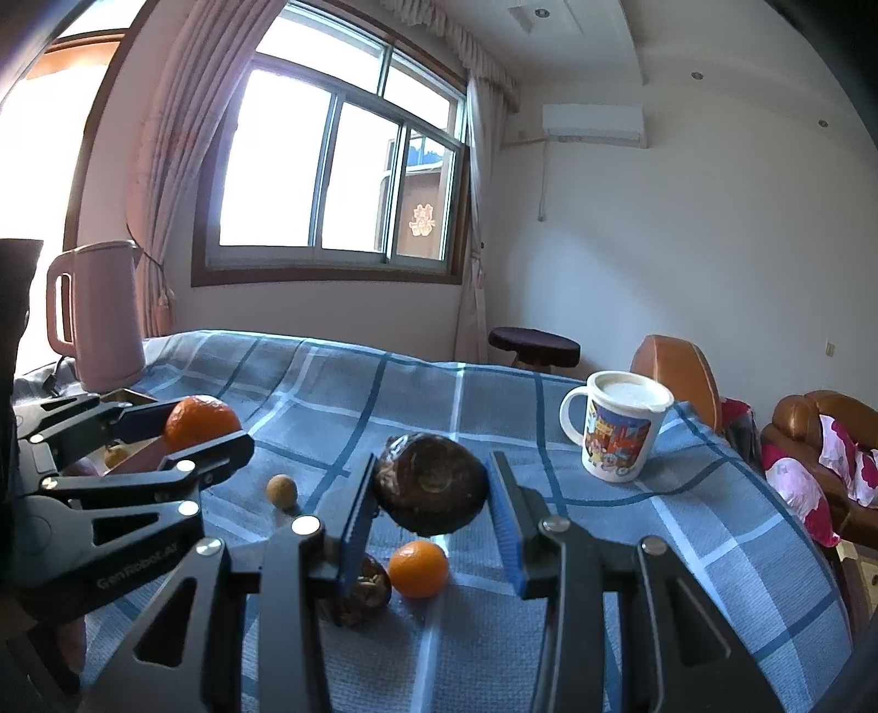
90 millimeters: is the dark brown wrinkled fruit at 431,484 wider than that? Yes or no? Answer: No
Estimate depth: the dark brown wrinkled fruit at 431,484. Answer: 10 centimeters
